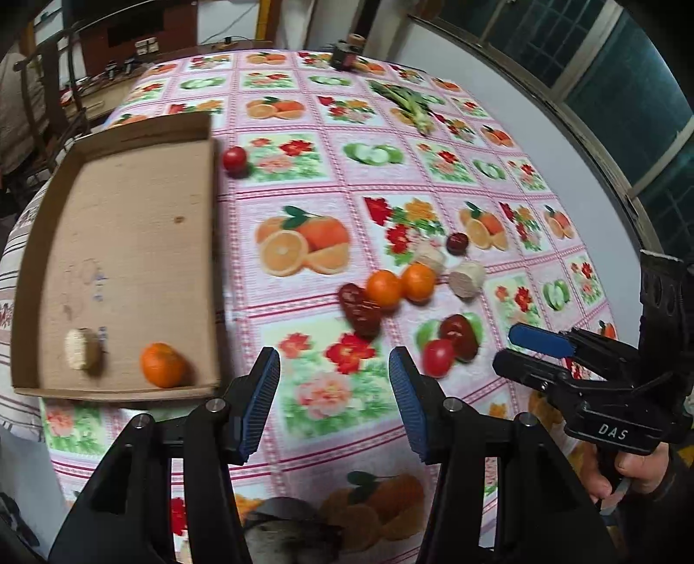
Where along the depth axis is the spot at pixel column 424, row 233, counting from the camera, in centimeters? About 28.4 cm.
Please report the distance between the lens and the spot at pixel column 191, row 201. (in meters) About 0.233 m.
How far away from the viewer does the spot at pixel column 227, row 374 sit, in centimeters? About 18.4 cm.
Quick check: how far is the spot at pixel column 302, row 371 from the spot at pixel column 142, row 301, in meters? About 0.146 m.
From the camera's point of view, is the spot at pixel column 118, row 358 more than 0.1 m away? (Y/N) Y.
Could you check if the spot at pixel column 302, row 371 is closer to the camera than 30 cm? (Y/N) Y.
